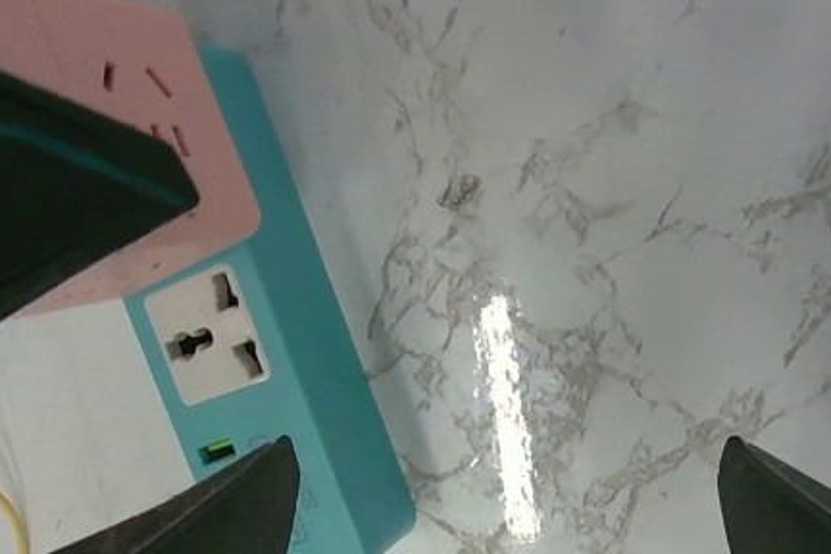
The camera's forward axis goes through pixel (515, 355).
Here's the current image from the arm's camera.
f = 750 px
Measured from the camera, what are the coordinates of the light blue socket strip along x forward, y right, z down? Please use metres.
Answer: 0.207, -0.055, 0.012
